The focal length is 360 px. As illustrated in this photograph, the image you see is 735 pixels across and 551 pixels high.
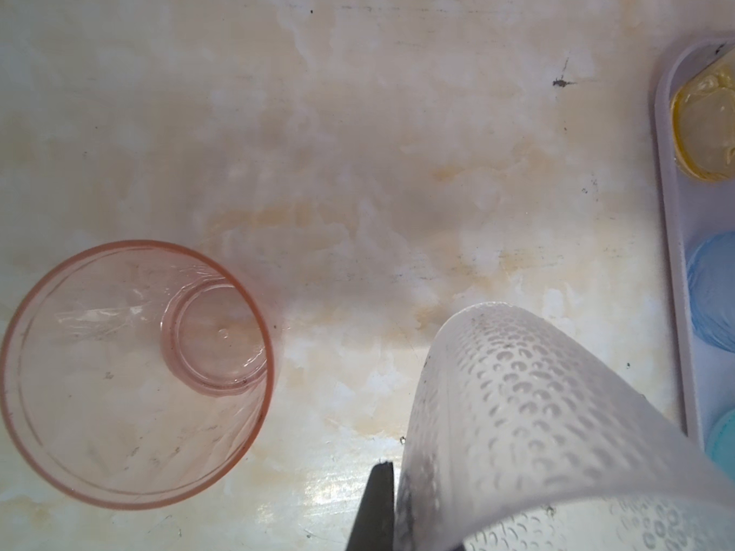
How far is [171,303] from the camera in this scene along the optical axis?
0.614 feet

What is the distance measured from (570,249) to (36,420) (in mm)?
235

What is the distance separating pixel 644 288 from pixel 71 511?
321mm

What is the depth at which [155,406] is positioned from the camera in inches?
7.37

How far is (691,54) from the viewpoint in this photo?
7.59 inches

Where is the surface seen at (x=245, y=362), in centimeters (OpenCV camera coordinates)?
(-6.0, 4.1, 18.9)

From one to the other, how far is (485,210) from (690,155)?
0.119 m

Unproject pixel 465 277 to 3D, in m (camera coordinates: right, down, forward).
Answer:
(0.055, 0.001, 0.195)

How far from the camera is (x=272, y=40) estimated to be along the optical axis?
19.0 centimetres

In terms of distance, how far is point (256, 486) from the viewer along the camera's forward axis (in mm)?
190

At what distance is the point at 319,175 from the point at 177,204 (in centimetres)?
7.0

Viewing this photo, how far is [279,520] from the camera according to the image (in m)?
0.191

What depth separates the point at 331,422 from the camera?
19.2cm

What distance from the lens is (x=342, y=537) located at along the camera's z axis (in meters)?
0.192
